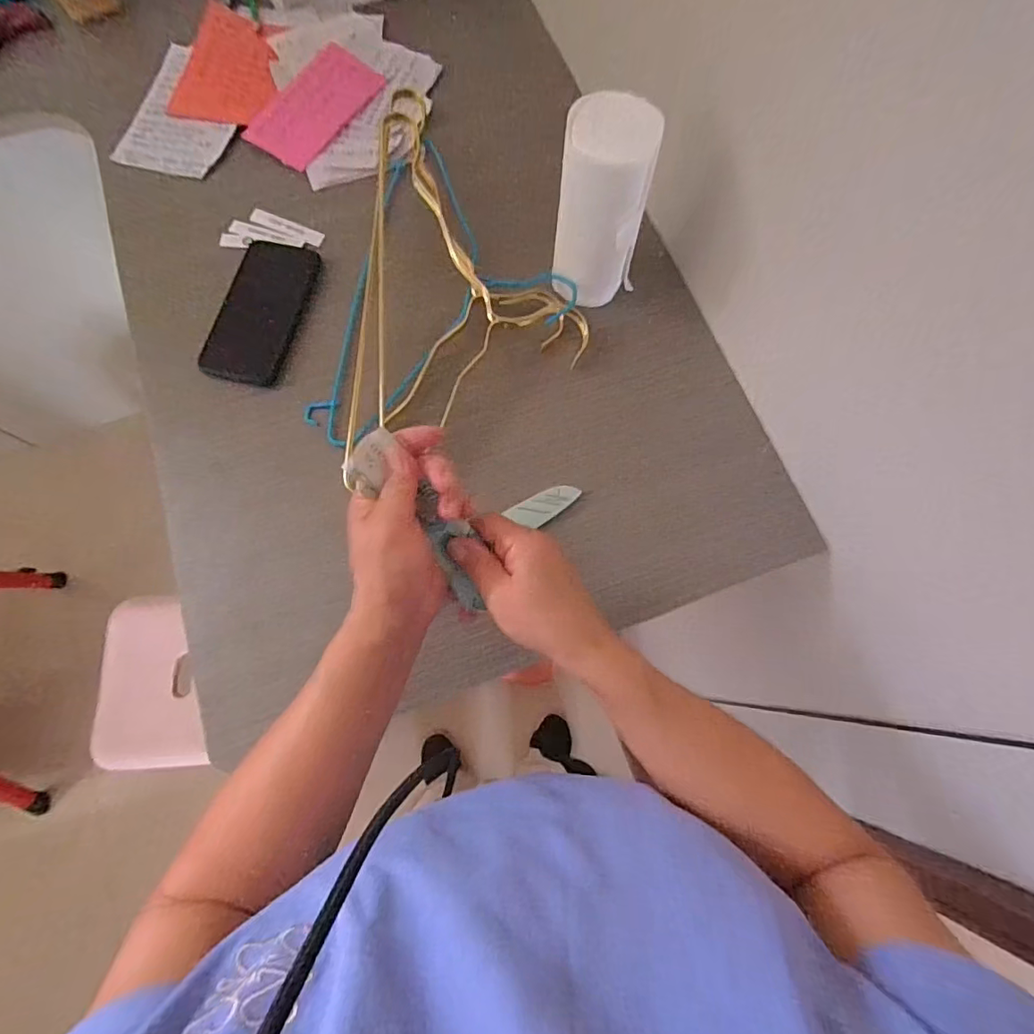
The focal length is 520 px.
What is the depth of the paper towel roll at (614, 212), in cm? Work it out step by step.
Edge pixels: (621, 91), (584, 307)
Actual size parallel to the image plane ≈ 19.1 cm
Size in the image = √((621 - 584)² + (307 - 91)²) = 219 px
Distance = focal length × actual size / size in the image = 520 × 19.1 / 219 = 45.4 cm
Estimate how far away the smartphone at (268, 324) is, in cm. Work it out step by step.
Edge pixels: (292, 245), (235, 383)
Actual size parallel to the image plane ≈ 15.1 cm
Size in the image = √((292 - 235)² + (383 - 245)²) = 149 px
Distance = focal length × actual size / size in the image = 520 × 15.1 / 149 = 52.7 cm
